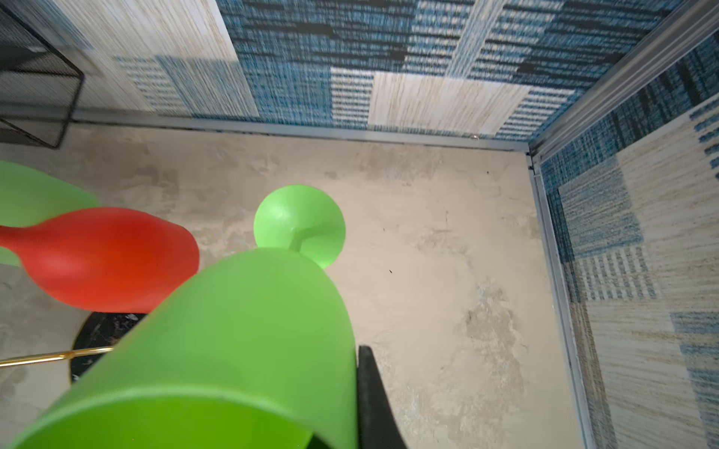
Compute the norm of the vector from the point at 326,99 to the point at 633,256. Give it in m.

Roughly 0.515 m.

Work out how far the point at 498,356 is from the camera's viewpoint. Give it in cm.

Roughly 37.7 cm.

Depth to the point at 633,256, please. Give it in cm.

Roughly 35.5 cm.

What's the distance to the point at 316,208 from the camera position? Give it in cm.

Roughly 16.5 cm.

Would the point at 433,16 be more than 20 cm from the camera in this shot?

Yes.

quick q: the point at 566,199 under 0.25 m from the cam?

No.

